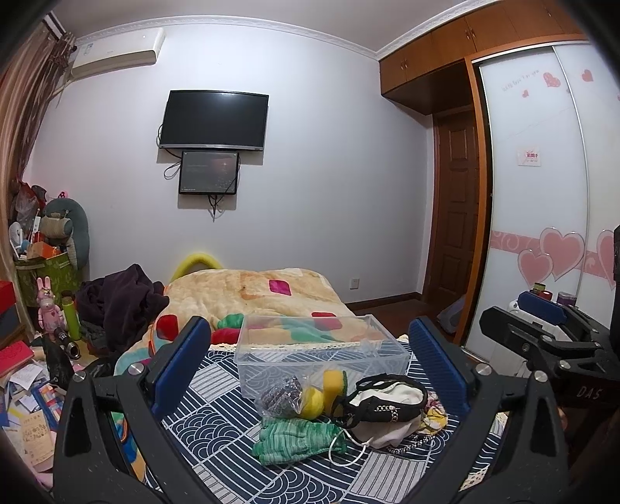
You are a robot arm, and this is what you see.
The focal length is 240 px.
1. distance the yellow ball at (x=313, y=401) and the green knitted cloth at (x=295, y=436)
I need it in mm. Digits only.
57
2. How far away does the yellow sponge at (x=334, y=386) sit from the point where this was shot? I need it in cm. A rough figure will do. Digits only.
26
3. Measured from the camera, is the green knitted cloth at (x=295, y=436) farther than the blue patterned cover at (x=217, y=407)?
no
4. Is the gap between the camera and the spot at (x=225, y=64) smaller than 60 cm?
no
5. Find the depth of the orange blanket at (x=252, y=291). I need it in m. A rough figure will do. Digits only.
0.84
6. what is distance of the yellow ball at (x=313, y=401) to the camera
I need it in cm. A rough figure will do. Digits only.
26
